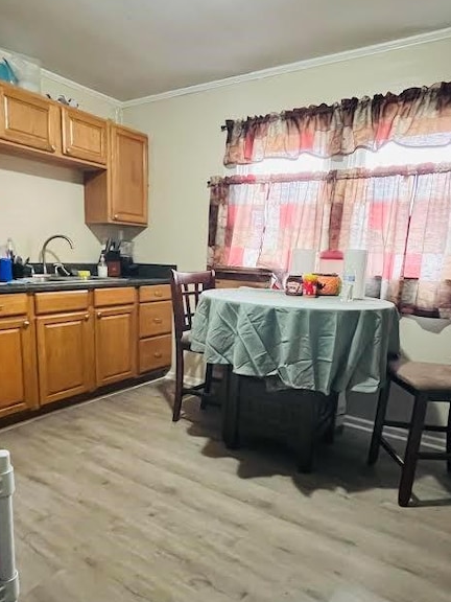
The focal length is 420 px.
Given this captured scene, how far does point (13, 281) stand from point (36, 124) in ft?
3.50

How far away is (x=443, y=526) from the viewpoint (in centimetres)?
177

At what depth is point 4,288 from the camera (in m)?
2.43

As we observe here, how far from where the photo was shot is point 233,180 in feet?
10.8

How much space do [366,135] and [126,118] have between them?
218 cm

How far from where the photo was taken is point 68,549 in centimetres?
149

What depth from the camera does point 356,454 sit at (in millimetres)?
2440

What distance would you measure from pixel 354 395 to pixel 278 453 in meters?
0.81

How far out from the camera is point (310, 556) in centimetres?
153

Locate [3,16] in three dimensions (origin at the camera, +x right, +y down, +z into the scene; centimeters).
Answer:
(-124, -157, 247)

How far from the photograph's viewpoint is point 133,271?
12.7ft

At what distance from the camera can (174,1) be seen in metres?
2.34

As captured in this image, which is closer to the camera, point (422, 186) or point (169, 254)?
point (422, 186)

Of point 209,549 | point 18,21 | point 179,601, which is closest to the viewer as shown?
point 179,601

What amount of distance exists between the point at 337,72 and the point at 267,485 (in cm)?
259

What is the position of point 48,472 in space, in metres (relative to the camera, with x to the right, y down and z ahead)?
(-0.90, 0.87, 2.03)

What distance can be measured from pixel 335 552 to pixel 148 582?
2.35 feet

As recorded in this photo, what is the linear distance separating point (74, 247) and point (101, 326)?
34.2 inches

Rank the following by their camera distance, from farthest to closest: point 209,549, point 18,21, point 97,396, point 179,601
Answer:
point 97,396, point 18,21, point 209,549, point 179,601

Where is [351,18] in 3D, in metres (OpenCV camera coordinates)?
(0.68, -1.52, 2.51)

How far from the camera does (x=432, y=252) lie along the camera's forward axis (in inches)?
102

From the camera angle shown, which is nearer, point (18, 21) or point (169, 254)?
point (18, 21)

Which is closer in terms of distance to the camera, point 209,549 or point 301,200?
point 209,549
